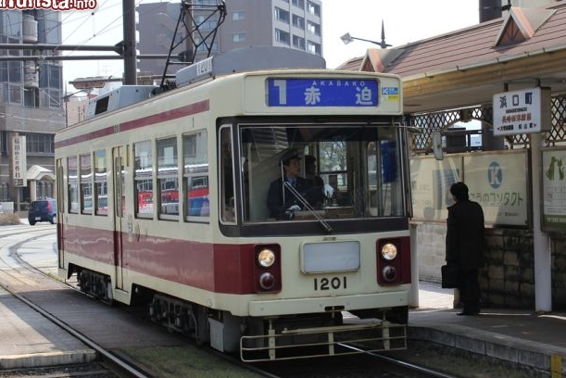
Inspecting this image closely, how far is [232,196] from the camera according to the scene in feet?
30.5

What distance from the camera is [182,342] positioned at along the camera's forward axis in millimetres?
11647

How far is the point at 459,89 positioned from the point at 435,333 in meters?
3.07

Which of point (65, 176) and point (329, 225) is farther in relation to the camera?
point (65, 176)

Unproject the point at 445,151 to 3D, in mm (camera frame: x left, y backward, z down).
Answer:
(-2690, -16141, -623)

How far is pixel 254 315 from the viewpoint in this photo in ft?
30.1

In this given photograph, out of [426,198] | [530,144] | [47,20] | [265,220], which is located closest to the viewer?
[265,220]

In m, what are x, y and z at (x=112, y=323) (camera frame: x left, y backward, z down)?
(2.36, -13.46, 1.86)

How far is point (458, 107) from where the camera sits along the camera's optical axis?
566 inches

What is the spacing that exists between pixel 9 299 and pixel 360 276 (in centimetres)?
911

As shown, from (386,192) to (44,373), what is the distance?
13.1 ft

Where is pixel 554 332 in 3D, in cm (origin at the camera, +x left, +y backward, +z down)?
(-285, -1018, 150)

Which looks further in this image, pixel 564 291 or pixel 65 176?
pixel 65 176

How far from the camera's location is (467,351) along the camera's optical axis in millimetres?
9980

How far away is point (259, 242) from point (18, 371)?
9.92ft

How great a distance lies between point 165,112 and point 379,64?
4.13 meters

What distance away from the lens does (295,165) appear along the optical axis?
942 cm

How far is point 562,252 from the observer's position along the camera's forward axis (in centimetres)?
1199

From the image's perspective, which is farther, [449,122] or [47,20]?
[47,20]

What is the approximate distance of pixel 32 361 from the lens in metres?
10.3

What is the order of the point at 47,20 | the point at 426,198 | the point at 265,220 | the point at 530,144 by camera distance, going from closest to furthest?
the point at 265,220 < the point at 530,144 < the point at 426,198 < the point at 47,20

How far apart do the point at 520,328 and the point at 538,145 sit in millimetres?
2409

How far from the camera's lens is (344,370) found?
9.98 meters
